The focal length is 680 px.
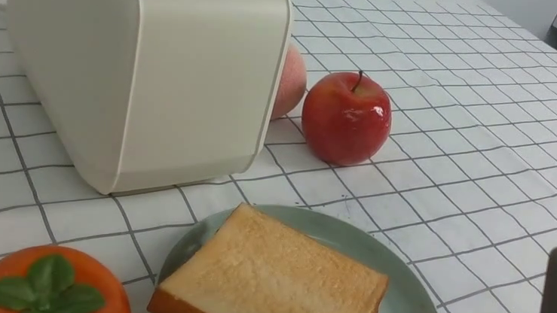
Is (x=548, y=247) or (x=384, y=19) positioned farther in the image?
(x=384, y=19)

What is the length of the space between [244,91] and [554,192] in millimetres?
373

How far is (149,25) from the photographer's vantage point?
15.66 inches

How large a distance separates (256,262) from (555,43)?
1.06 m

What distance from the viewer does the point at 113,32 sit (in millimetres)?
417

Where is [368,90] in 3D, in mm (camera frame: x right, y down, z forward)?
(76, -56, 571)

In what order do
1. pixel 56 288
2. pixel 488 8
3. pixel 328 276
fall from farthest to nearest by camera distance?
pixel 488 8 > pixel 328 276 > pixel 56 288

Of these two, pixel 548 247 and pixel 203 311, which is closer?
pixel 203 311

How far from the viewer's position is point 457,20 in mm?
1014

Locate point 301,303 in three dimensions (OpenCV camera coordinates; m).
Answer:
(0.013, 0.085, 0.396)

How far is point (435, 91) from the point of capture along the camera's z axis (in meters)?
0.78

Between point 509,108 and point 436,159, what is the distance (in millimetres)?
200

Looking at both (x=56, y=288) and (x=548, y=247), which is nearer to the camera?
(x=56, y=288)

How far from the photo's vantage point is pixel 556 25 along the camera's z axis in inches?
49.50

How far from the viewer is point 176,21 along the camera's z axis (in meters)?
0.41

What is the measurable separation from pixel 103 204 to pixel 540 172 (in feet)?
1.47

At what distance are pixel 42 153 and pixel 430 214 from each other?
12.26 inches

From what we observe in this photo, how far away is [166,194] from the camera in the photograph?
0.50m

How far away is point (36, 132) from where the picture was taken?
52.4 centimetres

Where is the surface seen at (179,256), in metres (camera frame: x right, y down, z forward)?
(-0.062, 0.063, 0.444)

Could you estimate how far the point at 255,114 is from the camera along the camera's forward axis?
485 millimetres

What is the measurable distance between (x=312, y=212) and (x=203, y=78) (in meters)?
0.13

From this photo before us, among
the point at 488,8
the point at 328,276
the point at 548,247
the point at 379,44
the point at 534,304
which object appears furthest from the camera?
the point at 488,8
